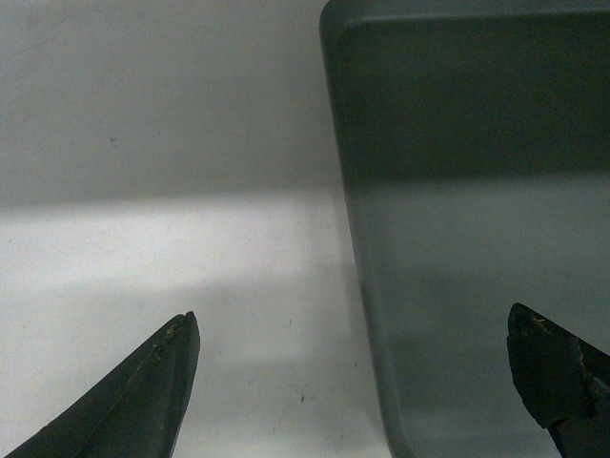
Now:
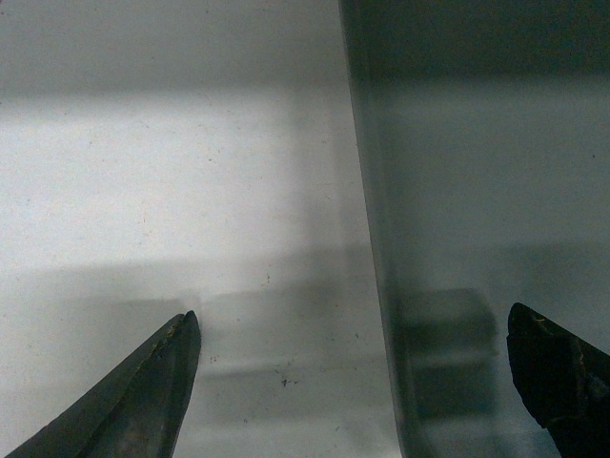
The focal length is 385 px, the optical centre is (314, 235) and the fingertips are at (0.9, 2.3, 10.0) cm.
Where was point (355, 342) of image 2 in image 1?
[355, 369]
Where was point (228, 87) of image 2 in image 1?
[261, 190]
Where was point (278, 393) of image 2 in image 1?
[298, 407]
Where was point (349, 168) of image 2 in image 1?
[346, 243]
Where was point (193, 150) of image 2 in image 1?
[238, 232]
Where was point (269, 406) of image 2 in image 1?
[291, 417]
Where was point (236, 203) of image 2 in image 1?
[267, 270]
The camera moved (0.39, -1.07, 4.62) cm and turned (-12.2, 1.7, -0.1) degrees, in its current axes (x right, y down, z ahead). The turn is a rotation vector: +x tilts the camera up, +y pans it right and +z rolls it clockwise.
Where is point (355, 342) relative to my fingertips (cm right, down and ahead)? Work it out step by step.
Match in image 1: (355, 369)
Lens distortion: small
With the camera's turn undone = (355, 369) rotated by (12.2, -1.7, 0.1) degrees = (342, 282)
Parallax in y = 282 - 342 = -60 px
Pixels from centre = 282 - 235 = 47 px
Depth = (focal length * move down - pixels from centre * move ahead) / parallax = (385 * (-1.07) - 47 * 4.62) / (-60) = (-411.95 - 217.14) / (-60) = -629.09 / (-60) = 10.5 cm
Right of the camera = (x - centre x) * depth / focal length = (355 - 314) * 10.5 / 385 = 1.1 cm
Down from the camera = (y - centre y) * depth / focal length = (342 - 235) * 10.5 / 385 = 2.9 cm
From the fingertips = (right, down, depth) - fingertips = (1.1, 2.9, 10.5) - (0.9, 2.3, 10.0) = (0.2, 0.6, 0.5) cm
Would closing now pinch that exact spot? yes
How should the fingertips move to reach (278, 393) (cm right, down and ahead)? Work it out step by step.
Match in image 1: (298, 407)
Lens distortion: small
With the camera's turn undone = (298, 407) rotated by (12.2, -1.7, 0.1) degrees = (288, 316)
Parallax in y = 316 - 393 = -77 px
Pixels from centre = 316 - 235 = 81 px
Depth = (focal length * move down - pixels from centre * move ahead) / parallax = (385 * (-1.07) - 81 * 4.62) / (-77) = (-411.95 - 374.22) / (-77) = -786.17 / (-77) = 10.2 cm
Right of the camera = (x - centre x) * depth / focal length = (278 - 314) * 10.2 / 385 = -1.0 cm
Down from the camera = (y - centre y) * depth / focal length = (393 - 235) * 10.2 / 385 = 4.2 cm
From the fingertips = (right, down, depth) - fingertips = (-1.0, 4.2, 10.2) - (0.9, 2.3, 10.0) = (-1.9, 1.9, 0.2) cm
Would closing now pinch that exact spot? maybe
